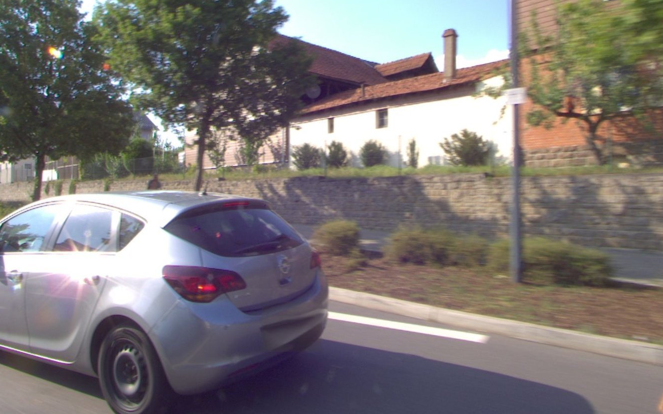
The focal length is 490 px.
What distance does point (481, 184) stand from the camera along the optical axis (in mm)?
13378

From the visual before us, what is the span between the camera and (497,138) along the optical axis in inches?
649

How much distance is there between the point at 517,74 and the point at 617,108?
2823 mm

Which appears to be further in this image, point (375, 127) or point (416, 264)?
point (375, 127)

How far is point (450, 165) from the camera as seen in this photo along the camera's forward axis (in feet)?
58.3

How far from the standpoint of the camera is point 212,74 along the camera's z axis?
9412 millimetres

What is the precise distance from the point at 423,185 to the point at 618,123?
5489 millimetres

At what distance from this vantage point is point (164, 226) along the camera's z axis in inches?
125

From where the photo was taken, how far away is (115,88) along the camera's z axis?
17.2m

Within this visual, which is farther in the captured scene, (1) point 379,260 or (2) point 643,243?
(2) point 643,243

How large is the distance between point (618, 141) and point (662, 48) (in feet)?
32.7

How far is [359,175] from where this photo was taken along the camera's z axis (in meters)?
16.8

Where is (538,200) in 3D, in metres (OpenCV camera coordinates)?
(5.08, -0.17, 12.31)

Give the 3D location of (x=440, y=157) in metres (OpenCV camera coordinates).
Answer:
(4.01, -1.75, 18.20)

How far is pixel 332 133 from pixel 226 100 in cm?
1092

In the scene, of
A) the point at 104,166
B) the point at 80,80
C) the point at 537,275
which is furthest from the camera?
the point at 104,166

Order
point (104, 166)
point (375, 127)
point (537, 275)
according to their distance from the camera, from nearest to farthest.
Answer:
point (537, 275) < point (375, 127) < point (104, 166)

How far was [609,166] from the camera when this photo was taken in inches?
505

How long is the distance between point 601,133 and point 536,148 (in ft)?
5.98

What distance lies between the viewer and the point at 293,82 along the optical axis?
1111 cm

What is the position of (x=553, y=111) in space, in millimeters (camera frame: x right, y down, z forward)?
(5688, -2371, 12753)

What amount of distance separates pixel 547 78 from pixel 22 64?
16.5m

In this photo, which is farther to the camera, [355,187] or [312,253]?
[355,187]
